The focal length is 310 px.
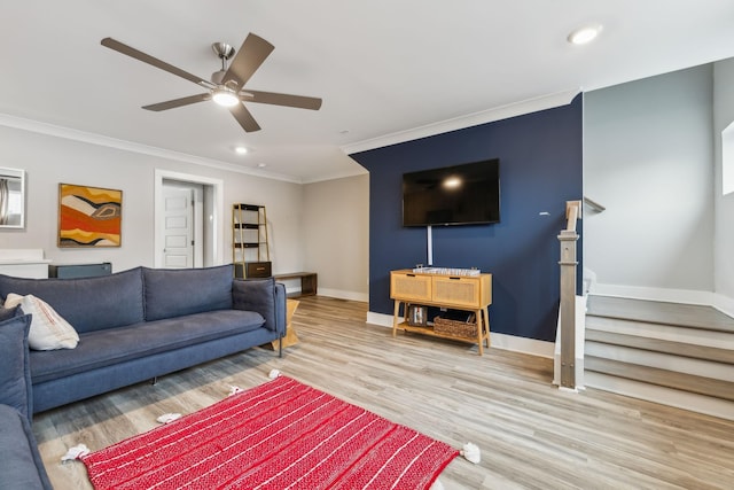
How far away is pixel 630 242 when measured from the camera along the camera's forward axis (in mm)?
3928

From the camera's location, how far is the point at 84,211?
13.3 feet

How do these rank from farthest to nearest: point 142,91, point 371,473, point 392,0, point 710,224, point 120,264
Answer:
point 120,264
point 710,224
point 142,91
point 392,0
point 371,473

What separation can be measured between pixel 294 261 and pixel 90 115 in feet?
13.5

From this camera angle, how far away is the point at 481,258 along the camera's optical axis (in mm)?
3559

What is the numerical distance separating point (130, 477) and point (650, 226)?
5.27 m

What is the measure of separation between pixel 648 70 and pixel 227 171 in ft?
18.8

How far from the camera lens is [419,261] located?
13.2 feet

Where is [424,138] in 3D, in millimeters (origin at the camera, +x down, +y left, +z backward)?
(-1343, -729, -3965)

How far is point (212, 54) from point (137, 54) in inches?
27.2

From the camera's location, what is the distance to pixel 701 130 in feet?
11.6

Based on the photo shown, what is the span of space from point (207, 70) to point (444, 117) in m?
2.42

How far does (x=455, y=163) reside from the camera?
3.73 metres

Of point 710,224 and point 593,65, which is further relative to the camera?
point 710,224

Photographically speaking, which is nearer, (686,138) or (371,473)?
(371,473)

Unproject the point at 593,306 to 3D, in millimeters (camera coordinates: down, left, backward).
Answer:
(652, -2384, -3314)

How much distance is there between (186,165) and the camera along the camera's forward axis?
16.7ft

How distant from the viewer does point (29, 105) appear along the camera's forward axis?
10.6 feet

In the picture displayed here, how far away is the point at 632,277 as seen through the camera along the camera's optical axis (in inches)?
154

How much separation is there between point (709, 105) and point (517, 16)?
10.6 feet

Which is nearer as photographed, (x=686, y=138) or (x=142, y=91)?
(x=142, y=91)

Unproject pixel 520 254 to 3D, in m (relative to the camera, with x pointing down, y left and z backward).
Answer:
(0.10, -1.61, -3.31)

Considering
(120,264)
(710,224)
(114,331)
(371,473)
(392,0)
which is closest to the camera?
(371,473)
